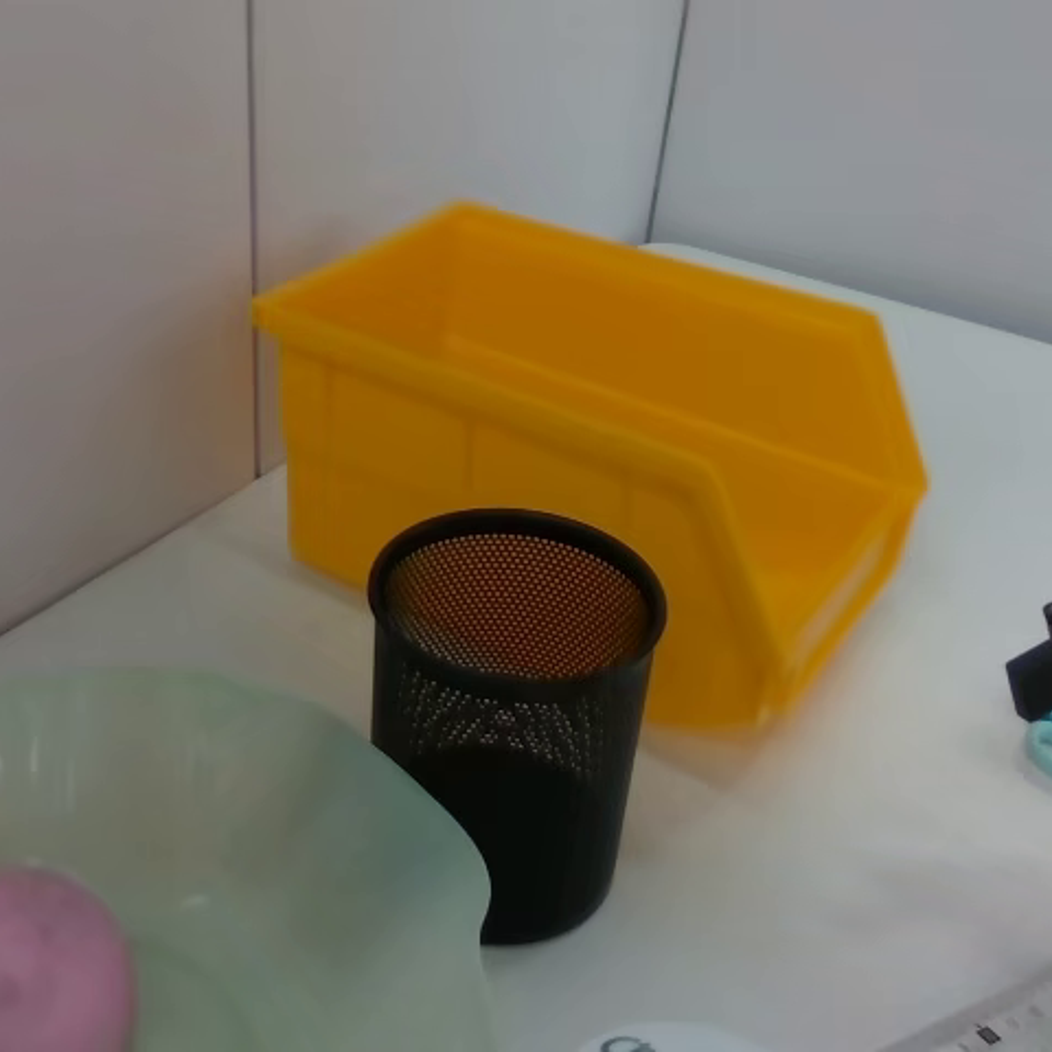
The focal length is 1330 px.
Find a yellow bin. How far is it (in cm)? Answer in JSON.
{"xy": [599, 439], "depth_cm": 41.7}
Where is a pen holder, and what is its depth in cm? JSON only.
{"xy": [516, 702], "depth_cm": 34.5}
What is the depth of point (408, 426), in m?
0.47
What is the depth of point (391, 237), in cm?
54.0
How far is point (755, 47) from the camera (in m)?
0.80
